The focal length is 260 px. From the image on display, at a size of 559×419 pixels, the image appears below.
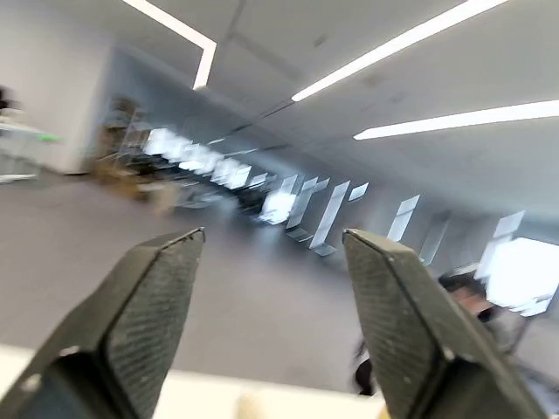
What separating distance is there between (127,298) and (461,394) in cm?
6.8

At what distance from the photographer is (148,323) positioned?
62 mm

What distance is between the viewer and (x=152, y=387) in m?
0.064

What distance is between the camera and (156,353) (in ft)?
0.215

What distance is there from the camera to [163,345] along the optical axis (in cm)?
6.9

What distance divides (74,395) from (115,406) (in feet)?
0.034

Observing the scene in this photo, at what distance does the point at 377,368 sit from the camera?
0.070 metres

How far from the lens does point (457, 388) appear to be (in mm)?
49

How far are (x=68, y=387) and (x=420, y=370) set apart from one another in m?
0.066

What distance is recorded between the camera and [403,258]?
0.067m

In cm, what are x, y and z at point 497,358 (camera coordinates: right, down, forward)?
(4.0, 2.4, 4.8)

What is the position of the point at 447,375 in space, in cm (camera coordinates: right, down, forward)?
(3.1, 2.8, 4.9)

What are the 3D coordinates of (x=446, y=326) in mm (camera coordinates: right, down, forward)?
(33, 20, 53)

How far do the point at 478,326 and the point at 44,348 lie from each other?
0.083m

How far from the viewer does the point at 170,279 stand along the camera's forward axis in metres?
0.073

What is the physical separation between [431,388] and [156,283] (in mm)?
64

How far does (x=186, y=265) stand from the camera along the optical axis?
8.5cm

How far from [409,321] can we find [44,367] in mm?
69
